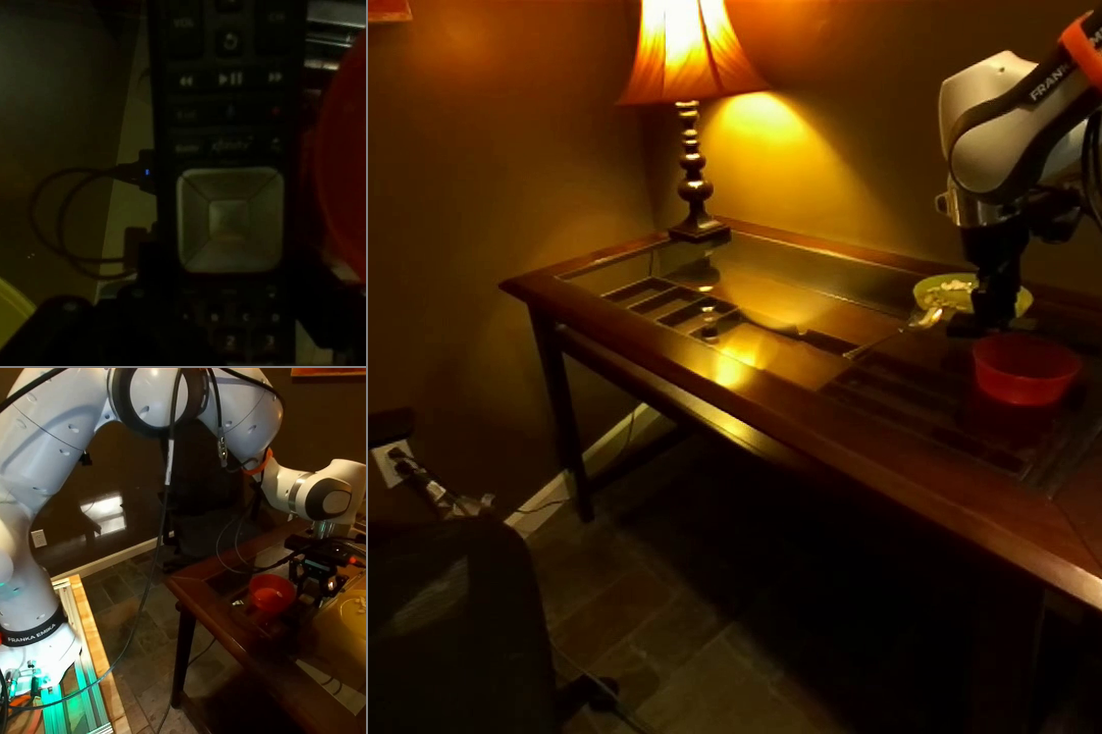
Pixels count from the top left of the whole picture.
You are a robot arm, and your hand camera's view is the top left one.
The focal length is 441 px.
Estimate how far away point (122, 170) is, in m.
0.278
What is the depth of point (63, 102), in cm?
27.9
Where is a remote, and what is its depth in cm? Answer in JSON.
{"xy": [230, 219], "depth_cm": 14.2}
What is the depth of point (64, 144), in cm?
28.2
